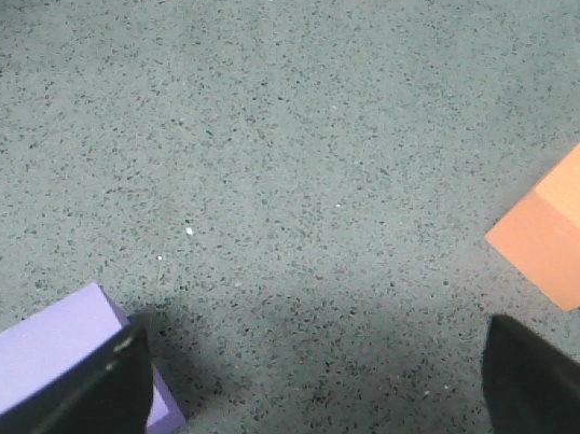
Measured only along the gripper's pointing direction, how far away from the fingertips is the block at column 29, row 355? Approximately 0.067 metres.
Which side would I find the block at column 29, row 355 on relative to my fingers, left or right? Left.
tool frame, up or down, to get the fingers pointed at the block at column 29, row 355 Down.
